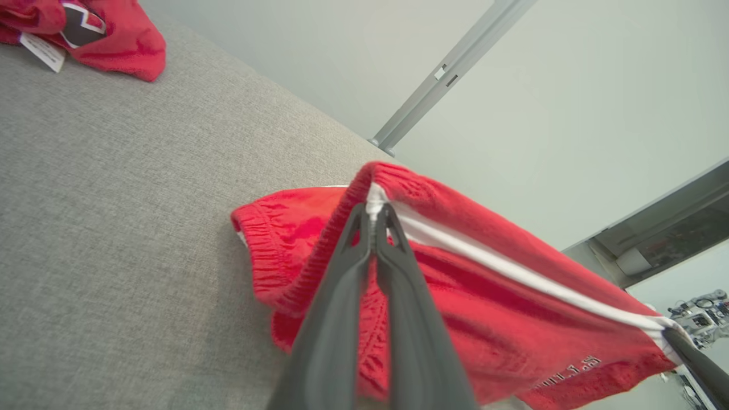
Taking depth into account, point (x=600, y=205) and point (x=224, y=109) are 47.8 in apart.
The camera's distance to point (x=224, y=109) comes out to 9.8 in.
The camera sees point (x=626, y=153) at a depth of 31.9 in.
As the crow flies, point (x=599, y=148) to point (x=254, y=368) is 40.3 in.
Point (x=246, y=142) and point (x=626, y=153) sit about 42.2 in from each other.
The range from the camera to point (x=246, y=142) is 9.4 in.
